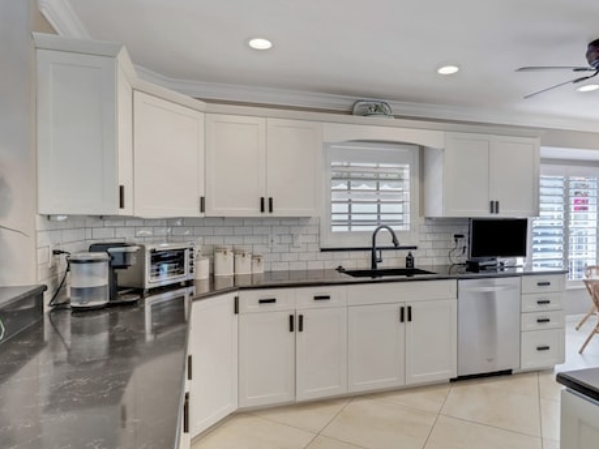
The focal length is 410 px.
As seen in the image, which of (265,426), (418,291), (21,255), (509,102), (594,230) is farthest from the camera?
(594,230)

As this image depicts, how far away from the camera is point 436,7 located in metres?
2.25

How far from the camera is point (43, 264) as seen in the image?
2154 millimetres

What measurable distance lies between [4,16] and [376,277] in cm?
274

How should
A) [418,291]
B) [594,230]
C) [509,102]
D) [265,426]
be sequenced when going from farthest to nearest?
[594,230]
[509,102]
[418,291]
[265,426]

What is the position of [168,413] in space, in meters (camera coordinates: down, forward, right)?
(0.45, 0.99, -0.31)

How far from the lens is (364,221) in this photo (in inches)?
153

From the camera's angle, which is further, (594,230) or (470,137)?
(594,230)

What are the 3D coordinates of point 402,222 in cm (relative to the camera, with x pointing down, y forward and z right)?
(-2, 397, 101)

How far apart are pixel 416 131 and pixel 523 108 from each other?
4.67 ft

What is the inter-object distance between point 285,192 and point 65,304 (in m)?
1.73

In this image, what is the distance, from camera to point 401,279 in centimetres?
320

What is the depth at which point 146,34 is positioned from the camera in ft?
8.72

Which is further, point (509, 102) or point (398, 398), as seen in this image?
point (509, 102)

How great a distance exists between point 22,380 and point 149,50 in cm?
234

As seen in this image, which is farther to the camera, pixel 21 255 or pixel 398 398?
pixel 398 398

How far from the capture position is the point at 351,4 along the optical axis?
2.24 metres

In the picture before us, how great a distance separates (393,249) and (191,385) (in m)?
2.26

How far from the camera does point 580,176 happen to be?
5.39m

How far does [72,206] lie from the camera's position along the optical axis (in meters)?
2.15

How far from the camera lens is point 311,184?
3420mm

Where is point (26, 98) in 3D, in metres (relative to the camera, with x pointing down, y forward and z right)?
(-0.60, 2.05, -1.29)

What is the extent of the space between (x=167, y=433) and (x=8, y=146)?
5.82 ft
